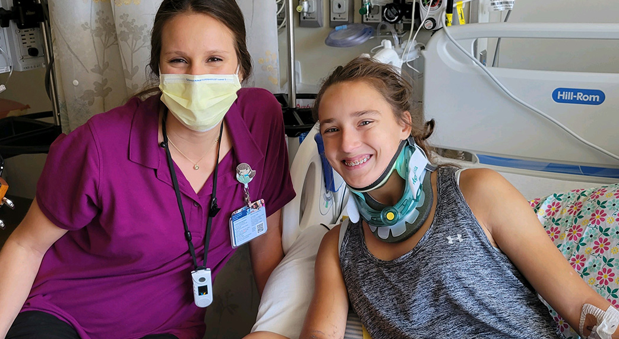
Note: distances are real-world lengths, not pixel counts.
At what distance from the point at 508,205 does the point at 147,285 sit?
95cm

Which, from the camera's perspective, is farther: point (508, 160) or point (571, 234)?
point (508, 160)

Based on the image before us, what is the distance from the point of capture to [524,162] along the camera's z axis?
194cm

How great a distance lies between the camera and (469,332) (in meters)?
1.17

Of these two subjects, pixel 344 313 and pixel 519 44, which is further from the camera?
pixel 519 44

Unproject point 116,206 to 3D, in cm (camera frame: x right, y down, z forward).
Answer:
(-48, 9, 133)

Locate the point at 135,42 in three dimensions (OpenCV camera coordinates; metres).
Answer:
(-0.58, -0.43, 1.81)

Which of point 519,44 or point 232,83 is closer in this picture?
point 232,83

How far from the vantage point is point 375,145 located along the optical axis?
1210 mm

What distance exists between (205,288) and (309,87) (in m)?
1.81

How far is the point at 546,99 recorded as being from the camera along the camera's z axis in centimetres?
178

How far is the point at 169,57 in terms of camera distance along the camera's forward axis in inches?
53.1

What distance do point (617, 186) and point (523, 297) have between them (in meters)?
0.58

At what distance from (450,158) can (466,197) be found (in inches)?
36.0

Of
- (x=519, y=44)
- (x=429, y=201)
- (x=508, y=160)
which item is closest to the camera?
(x=429, y=201)

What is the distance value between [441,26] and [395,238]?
1595 millimetres

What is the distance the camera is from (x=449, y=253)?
1182 millimetres

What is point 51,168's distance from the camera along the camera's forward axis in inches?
51.4

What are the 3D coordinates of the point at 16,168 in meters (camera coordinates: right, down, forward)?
(-1.99, -0.01, 3.64)

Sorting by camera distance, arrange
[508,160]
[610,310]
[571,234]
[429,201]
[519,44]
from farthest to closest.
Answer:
[519,44]
[508,160]
[571,234]
[429,201]
[610,310]

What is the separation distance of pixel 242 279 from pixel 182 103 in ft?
3.09

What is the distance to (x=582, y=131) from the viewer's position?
176cm

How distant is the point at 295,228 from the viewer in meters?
1.66
